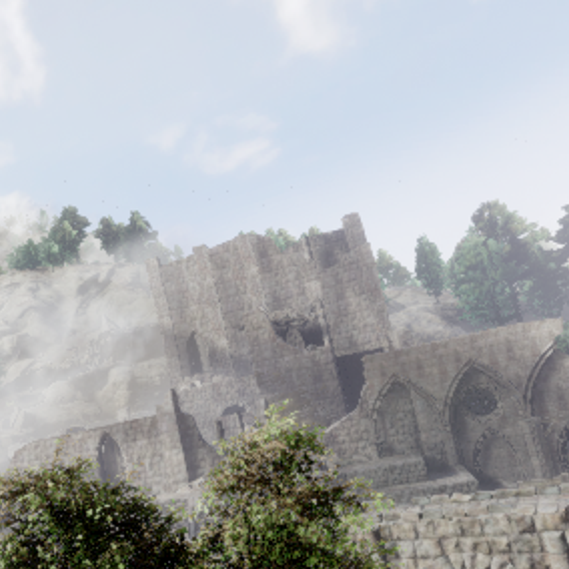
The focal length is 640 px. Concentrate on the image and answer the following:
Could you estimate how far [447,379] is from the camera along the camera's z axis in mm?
38146

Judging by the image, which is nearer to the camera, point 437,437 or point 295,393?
point 437,437

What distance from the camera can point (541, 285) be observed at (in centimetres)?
8083

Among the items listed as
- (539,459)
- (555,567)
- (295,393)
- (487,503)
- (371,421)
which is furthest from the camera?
(295,393)

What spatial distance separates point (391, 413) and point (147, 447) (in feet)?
49.7

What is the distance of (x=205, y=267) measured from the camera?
61198mm

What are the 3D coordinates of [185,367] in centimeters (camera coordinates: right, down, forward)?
(-976, 809, 6072)

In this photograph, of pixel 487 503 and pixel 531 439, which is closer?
pixel 487 503

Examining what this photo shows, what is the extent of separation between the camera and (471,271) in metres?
74.7

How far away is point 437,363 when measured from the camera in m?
38.3

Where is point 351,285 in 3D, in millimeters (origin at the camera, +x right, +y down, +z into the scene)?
(5381, 281, 59954)

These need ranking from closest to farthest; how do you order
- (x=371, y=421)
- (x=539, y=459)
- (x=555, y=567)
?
(x=555, y=567) → (x=539, y=459) → (x=371, y=421)

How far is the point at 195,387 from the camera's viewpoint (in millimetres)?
56600

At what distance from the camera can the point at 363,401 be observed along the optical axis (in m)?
39.3

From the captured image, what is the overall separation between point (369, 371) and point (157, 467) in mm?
14502

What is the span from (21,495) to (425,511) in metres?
13.9

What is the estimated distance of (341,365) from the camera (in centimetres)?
5550

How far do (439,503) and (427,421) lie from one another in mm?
18308

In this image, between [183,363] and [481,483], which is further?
[183,363]

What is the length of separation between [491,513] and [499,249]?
58.8 metres

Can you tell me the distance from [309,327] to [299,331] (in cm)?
89

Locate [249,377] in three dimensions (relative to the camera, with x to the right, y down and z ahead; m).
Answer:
(-3.37, 8.22, 56.06)

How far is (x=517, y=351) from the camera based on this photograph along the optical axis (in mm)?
37209
